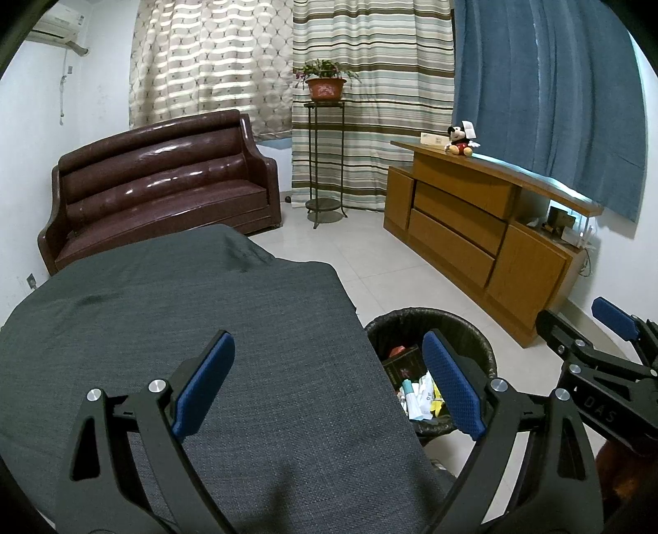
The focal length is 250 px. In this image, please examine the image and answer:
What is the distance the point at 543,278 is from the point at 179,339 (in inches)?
44.37

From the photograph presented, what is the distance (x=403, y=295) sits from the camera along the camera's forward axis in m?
1.247

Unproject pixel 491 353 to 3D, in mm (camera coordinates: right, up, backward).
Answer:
(262, -144, -335)

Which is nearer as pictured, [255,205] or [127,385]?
[127,385]

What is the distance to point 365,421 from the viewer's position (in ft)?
0.592

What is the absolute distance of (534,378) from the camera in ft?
2.377

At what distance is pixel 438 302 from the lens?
3.903 feet

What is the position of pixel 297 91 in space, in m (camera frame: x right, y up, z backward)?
(-0.291, 1.527, -1.837)

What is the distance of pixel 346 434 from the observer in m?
0.170

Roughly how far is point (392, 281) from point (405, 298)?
0.483ft

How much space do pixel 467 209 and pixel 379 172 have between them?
1.087 meters

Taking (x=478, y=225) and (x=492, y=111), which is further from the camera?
(x=492, y=111)

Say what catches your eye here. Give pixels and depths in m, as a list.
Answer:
- brown leather sofa (164,185): 1.590 m
- Mickey toy (460,142): 1.166 m
- wooden cabinet (473,234): 1.085 m
- grey cloth-covered table (164,329): 0.260 m
- plant stand (325,164): 2.025 m

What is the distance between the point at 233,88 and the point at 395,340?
7.611 ft

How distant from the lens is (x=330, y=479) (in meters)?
0.135

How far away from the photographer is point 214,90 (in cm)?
163.7

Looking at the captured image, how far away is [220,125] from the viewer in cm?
177.6

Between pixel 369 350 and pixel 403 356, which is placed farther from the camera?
pixel 403 356
